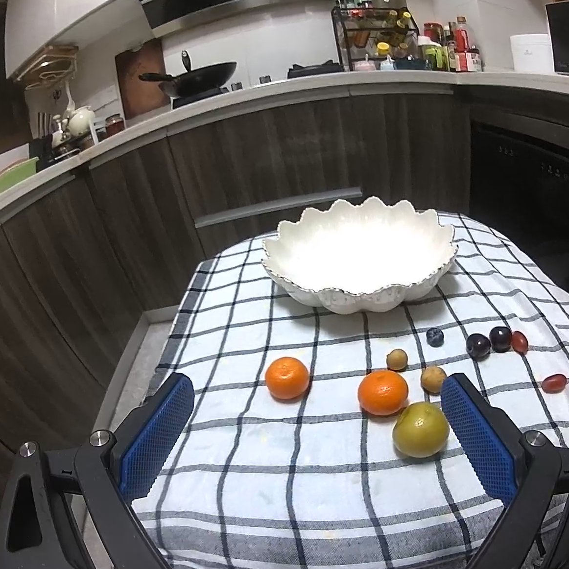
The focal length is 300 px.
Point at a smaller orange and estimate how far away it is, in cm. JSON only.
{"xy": [286, 377], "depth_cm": 28.5}
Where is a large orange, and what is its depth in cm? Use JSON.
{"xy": [382, 390], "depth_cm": 25.1}
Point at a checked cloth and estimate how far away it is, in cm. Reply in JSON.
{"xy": [267, 494], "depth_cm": 21.2}
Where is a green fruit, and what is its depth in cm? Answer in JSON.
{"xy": [419, 432], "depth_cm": 20.3}
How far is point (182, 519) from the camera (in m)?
0.19
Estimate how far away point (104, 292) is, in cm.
90.4
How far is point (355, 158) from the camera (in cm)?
90.1
